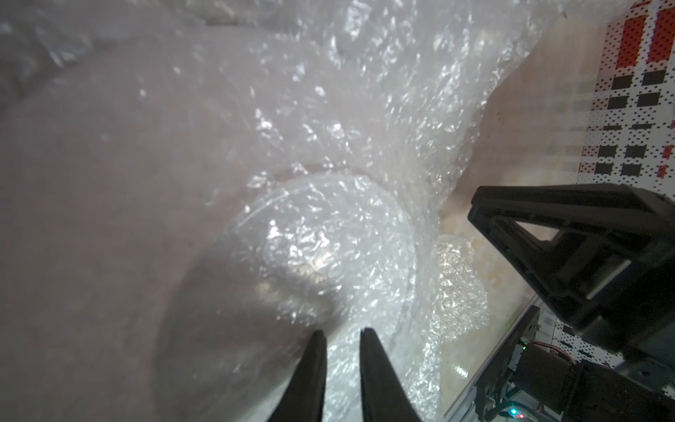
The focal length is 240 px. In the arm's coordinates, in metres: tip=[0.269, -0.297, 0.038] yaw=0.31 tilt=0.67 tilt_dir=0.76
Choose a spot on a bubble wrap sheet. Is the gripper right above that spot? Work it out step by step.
Bubble wrap sheet: pixel (345, 93)
Spot straight below the gripper: (329, 331)
Offset right in the image ≈ 0.006 m
Offset up in the image ≈ 0.090 m
Image right, in the arm's axes = (cos(yaw), sin(yaw)) = (cos(0.31), sin(0.31)) = (0.952, 0.305)
Image up, in the arm's axes = (-sin(yaw), cos(yaw)) = (-0.305, 0.952)
Move = offset right × image right + offset up × image up = 0.006 × (0.952, 0.305) + 0.090 × (-0.305, 0.952) = (-0.022, 0.088) m
Goal = tip + move = (0.269, -0.297) + (-0.022, 0.088) = (0.247, -0.209) m
Length of the move = √((-0.022)² + 0.088²) = 0.091 m
Lined up (within 0.02 m)? 0.091 ≥ 0.02, so no
